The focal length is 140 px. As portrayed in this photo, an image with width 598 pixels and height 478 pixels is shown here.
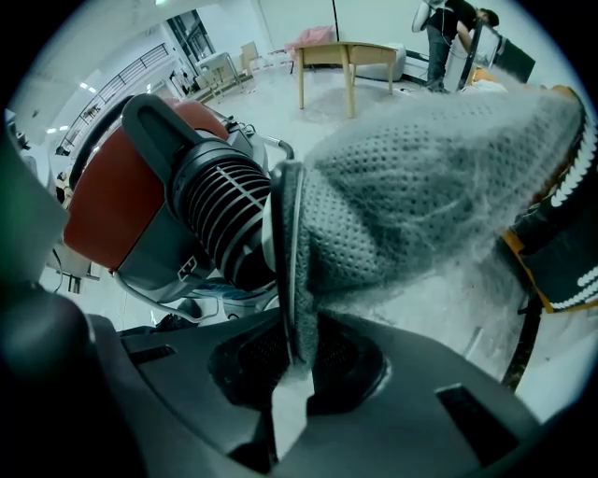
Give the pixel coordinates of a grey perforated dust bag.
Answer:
[420,195]

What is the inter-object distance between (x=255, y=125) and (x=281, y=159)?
0.575 m

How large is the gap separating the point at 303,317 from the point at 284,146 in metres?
0.756

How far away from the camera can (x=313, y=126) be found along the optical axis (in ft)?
2.327

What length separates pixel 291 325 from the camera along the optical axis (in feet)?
0.260

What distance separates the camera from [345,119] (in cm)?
69.6

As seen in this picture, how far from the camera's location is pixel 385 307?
1.122 feet

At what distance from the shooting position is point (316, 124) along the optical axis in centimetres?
71.4

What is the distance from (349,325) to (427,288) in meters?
0.451

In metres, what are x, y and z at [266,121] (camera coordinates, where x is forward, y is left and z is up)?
(0.855, 0.242, 0.867)

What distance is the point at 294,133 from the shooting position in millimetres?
707

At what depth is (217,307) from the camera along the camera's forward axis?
0.426 m

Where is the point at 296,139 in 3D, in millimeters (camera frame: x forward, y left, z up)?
(680, 15, 544)

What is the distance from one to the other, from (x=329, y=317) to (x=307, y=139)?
32.42 inches

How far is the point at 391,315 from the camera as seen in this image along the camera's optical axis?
0.330 metres

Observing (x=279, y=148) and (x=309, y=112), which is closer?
(x=279, y=148)
